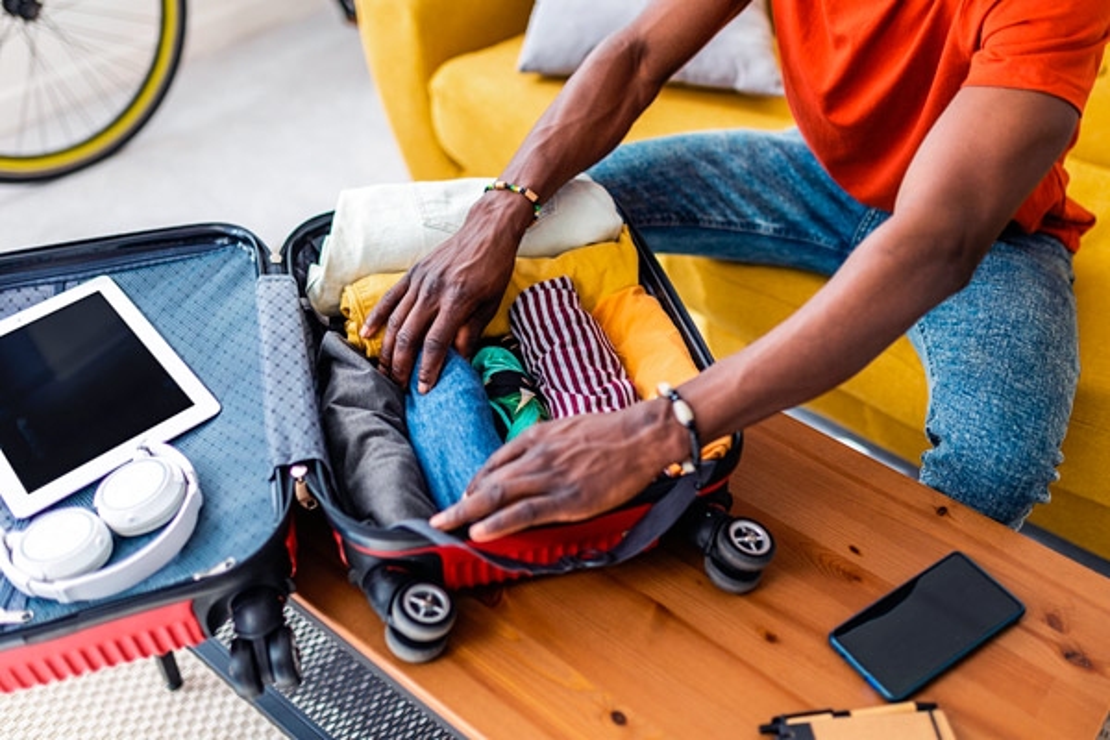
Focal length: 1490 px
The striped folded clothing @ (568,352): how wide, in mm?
74mm

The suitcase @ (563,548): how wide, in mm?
362mm

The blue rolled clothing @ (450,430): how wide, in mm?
72mm

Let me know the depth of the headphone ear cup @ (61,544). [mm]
1130mm

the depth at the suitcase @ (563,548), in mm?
1201mm

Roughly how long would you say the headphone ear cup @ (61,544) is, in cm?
7.6cm

